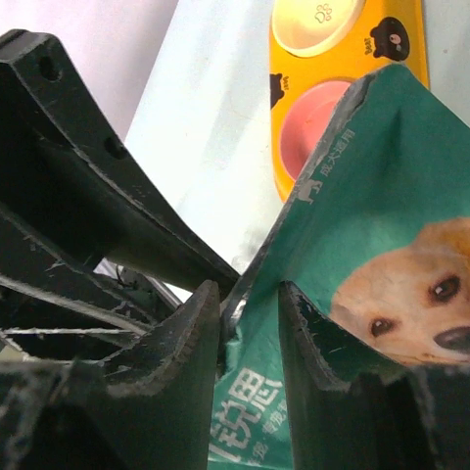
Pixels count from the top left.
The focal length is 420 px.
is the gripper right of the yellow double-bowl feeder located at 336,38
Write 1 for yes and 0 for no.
0
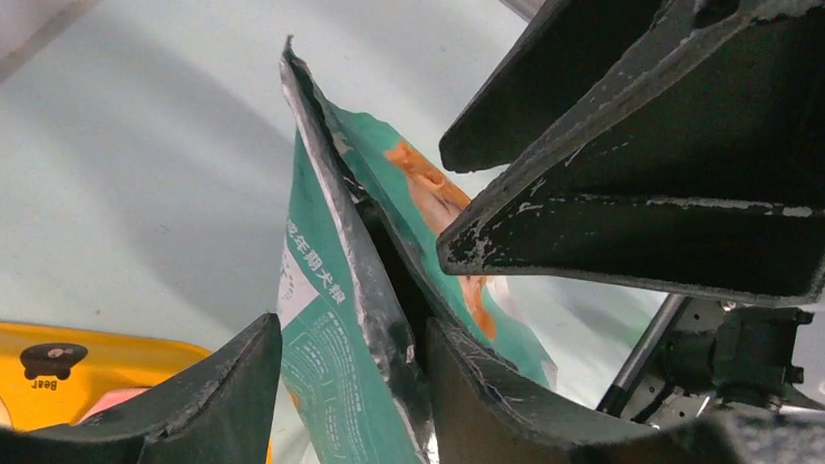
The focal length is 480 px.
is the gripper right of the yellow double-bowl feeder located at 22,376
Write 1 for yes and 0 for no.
1
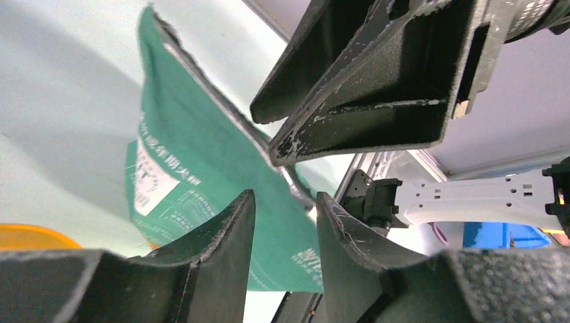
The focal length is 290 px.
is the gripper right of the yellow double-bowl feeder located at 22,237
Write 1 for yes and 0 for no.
1
